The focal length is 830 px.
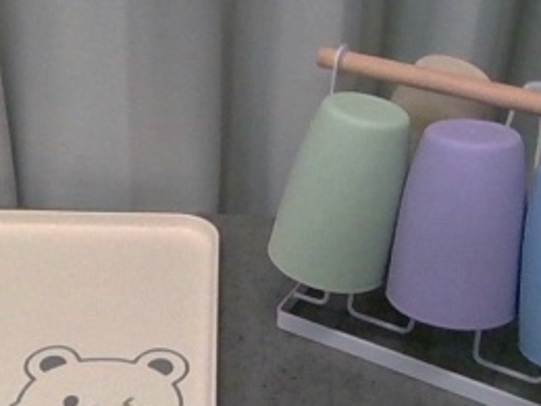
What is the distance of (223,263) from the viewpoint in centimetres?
64.7

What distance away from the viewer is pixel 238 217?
0.710 m

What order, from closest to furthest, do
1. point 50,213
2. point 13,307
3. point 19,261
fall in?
point 13,307
point 19,261
point 50,213

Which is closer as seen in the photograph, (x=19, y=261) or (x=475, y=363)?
(x=475, y=363)

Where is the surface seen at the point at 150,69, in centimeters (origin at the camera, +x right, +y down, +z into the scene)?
(-9.4, -10.4, 64.5)

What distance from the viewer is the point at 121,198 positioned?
2.310 ft

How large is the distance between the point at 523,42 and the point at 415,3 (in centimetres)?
10.1

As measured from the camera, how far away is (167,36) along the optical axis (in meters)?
0.636

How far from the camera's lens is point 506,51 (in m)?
0.698

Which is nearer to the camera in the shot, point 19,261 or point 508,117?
point 508,117

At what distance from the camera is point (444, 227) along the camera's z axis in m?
0.474

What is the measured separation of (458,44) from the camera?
0.666 m

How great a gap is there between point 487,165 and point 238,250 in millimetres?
255

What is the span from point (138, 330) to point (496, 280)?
236 millimetres

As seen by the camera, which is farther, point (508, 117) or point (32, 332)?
point (32, 332)

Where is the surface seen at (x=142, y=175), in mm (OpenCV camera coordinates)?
(-108, -23, 692)

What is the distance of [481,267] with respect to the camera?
47.5 centimetres

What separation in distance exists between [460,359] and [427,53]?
26.0 cm

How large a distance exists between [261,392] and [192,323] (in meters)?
0.080

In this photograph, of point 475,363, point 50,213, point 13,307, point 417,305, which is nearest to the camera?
point 417,305

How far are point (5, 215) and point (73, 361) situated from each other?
0.649ft

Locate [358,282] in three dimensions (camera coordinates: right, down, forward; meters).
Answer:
(0.053, 0.049, 0.518)

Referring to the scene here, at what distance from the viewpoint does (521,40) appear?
0.706 m
